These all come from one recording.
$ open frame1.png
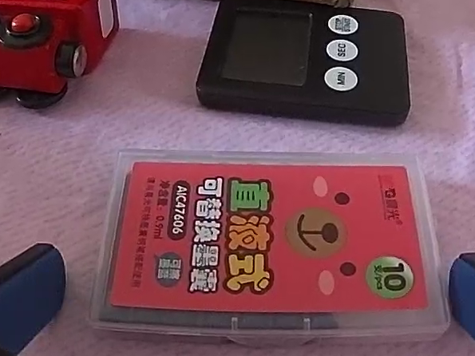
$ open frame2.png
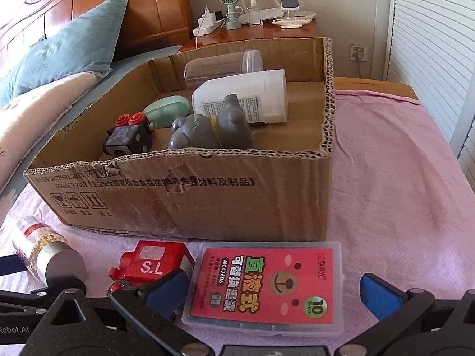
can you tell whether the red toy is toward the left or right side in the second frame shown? left
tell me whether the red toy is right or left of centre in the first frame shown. left
